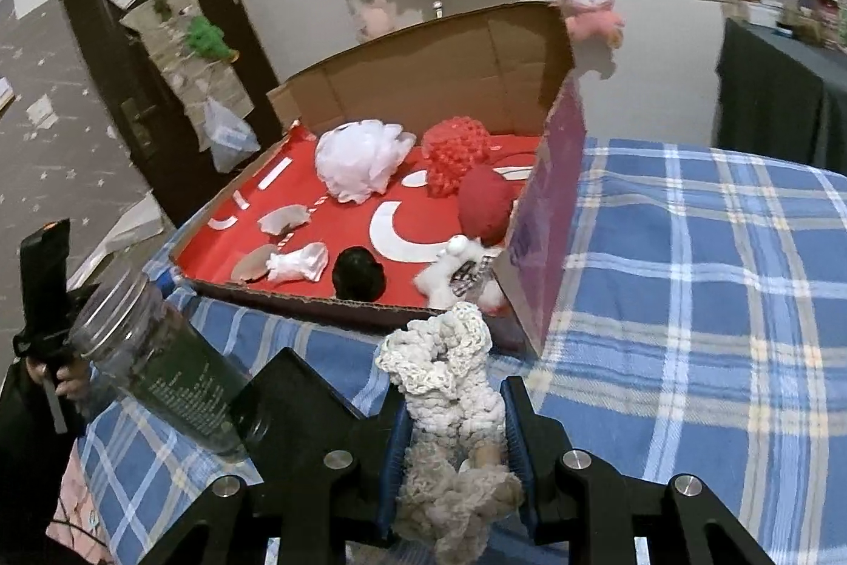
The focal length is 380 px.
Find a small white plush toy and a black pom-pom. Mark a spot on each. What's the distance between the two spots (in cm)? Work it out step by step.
Small white plush toy: at (455, 377), depth ≈ 10.4 cm
Black pom-pom: at (357, 274), depth ≈ 23.0 cm
Offset across the image ≈ 7.0 cm
Depth offset = 23.0 - 10.4 = 12.6 cm
Total distance = √(offset across the image² + depth offset²) = √(7.0² + 12.6²) = 14.4 cm
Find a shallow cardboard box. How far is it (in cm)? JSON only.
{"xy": [499, 65], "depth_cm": 30.9}
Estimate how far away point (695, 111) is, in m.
0.938
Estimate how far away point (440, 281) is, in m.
0.222
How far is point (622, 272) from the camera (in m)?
0.203
